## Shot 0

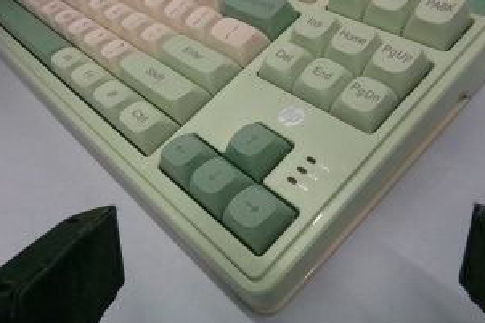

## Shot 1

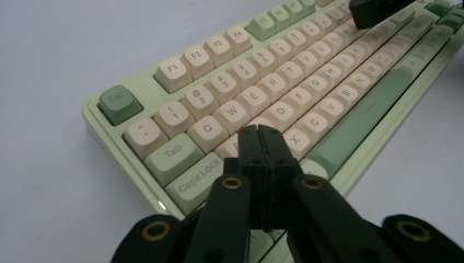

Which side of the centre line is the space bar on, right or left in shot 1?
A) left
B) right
B

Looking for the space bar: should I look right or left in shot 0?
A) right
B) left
B

